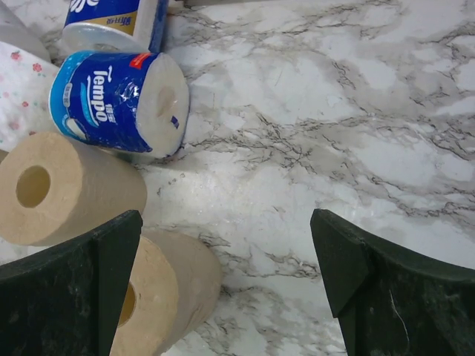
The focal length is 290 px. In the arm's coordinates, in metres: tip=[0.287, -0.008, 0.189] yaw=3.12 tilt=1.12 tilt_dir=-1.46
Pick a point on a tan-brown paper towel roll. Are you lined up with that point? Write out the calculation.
Tan-brown paper towel roll: at (63, 187)
Going straight down, the gripper lands at: (273, 231)
Gap right in the picture ≈ -0.177 m
Gap up in the picture ≈ 0.038 m
Picture right, in the arm's axes = (cos(yaw), sin(yaw)) = (cos(3.12), sin(3.12)) = (-1.000, 0.022)
Picture up, in the arm's axes = (-sin(yaw), cos(yaw)) = (-0.022, -1.000)
Move = gap right × picture right + gap up × picture up = -0.177 × (-1.000, 0.022) + 0.038 × (-0.022, -1.000) = (0.176, -0.042) m
New position = tip + move = (0.287, -0.008) + (0.176, -0.042) = (0.463, -0.050) m
Distance to move = √(0.176² + (-0.042)²) = 0.181 m
Lined up (within 0.02 m)? 0.181 ≥ 0.02, so no
